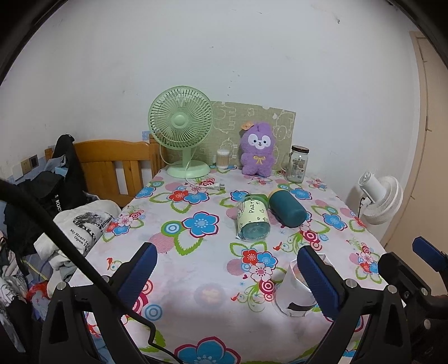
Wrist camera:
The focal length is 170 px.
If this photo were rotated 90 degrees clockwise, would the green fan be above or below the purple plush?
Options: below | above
above
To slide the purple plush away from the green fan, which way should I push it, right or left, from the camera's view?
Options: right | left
right
